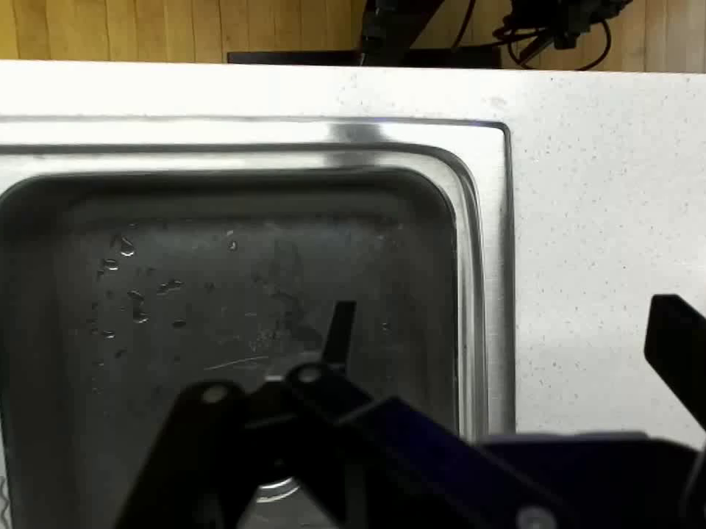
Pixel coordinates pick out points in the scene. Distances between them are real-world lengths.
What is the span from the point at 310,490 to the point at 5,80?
16.33 inches

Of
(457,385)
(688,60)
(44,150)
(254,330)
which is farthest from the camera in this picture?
(688,60)

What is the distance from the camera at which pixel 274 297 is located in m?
0.545

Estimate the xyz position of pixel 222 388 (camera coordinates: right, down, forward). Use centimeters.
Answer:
(-2.6, 2.5, 11.2)

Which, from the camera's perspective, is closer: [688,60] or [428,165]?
[428,165]

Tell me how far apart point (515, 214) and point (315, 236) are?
0.197 metres

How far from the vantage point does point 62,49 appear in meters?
1.324

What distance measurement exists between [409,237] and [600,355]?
0.214 metres

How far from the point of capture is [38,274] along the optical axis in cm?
48.1

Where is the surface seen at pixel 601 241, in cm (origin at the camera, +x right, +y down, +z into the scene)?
(22.3, -2.1, 46.5)

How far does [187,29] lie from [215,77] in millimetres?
1053

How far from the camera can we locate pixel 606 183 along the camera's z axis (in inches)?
18.15

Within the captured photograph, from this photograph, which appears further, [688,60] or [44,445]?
[688,60]

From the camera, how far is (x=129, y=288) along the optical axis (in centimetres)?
52.7

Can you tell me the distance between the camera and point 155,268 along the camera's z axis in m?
0.527

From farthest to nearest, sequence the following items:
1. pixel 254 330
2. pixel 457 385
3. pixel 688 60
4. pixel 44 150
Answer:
pixel 688 60 > pixel 254 330 > pixel 457 385 > pixel 44 150

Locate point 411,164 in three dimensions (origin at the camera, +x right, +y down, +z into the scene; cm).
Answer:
(4.9, -8.3, 44.7)

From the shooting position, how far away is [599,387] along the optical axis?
0.477 meters

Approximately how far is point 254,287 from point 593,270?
0.321 metres

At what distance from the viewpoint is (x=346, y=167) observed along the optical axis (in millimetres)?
441

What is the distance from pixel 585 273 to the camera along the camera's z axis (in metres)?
0.467

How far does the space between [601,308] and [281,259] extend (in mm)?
307

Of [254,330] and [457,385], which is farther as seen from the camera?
[254,330]
